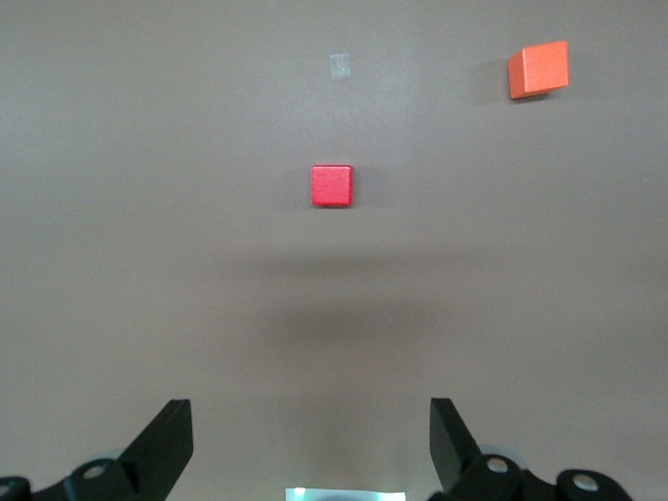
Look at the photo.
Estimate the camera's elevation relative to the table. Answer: 0.548 m.
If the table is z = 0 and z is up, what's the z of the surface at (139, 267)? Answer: 0.000 m.
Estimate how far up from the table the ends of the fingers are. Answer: 0.403 m.
